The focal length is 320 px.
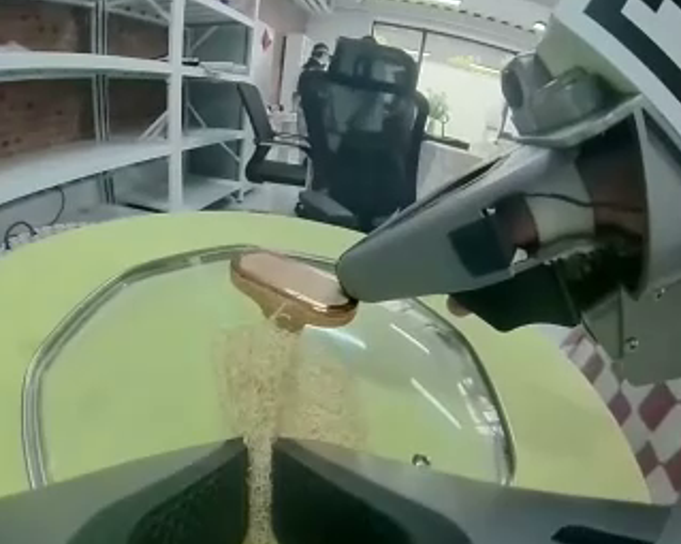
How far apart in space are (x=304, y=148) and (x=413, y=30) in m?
4.718

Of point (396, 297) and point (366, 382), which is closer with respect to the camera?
point (396, 297)

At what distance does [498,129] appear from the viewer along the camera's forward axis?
18.293ft

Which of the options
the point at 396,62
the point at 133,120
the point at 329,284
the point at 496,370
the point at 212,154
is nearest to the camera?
the point at 329,284

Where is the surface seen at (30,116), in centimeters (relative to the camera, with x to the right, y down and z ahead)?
(-157.1, -88.2, 110.7)

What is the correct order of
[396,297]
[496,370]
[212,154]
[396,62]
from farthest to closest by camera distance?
1. [212,154]
2. [396,62]
3. [496,370]
4. [396,297]

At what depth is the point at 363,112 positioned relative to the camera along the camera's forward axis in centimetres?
114.7

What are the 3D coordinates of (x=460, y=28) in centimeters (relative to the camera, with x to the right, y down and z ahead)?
(219.6, -400.4, 478.3)

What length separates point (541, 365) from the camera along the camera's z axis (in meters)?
0.282

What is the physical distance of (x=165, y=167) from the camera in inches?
94.91

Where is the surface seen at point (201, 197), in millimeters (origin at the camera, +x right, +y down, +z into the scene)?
(-1002, -570, 2195)

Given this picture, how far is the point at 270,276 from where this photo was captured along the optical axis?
168 mm

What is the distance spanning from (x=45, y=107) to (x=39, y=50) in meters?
0.327

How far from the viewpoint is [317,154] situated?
1.133 meters

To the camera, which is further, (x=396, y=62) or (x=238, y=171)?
(x=238, y=171)

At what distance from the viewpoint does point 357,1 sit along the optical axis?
4.643 m

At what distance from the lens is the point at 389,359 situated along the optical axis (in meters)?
0.242

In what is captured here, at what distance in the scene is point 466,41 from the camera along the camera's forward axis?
16.147ft

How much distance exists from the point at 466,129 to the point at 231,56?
15.043ft

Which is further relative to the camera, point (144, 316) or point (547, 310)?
point (144, 316)

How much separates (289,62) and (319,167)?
4649 millimetres

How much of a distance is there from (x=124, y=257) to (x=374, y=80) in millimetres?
1152

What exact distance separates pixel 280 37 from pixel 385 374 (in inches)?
213.67
